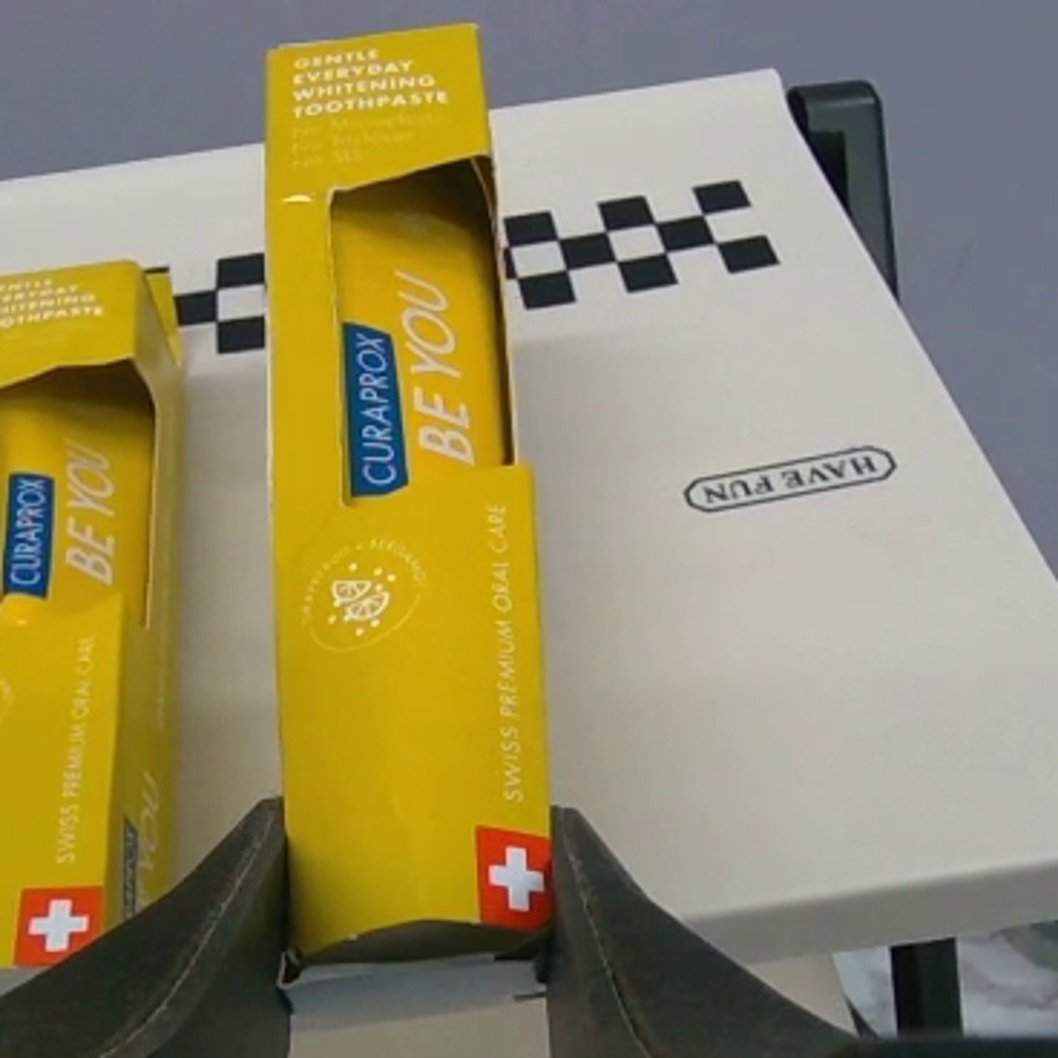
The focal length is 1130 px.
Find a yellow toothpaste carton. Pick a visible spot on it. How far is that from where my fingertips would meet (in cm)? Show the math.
Where the fingertips would meet: pixel (430, 831), depth ≈ 14.9 cm
Yellow toothpaste carton: pixel (403, 490), depth ≈ 15.2 cm
Ahead = object depth - fingertip depth = 15.2 - 14.9 = 0.3 cm
Right of the fingertips ≈ -0.4 cm
Down from the fingertips ≈ -4.6 cm
Total distance = sqrt(ahead^2 + right^2 + down^2) = sqrt(0.3^2 + (-0.4)^2 + (-4.6)^2) = 4.6 cm
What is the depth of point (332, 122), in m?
0.18
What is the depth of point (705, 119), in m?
0.30
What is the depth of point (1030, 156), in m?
0.40
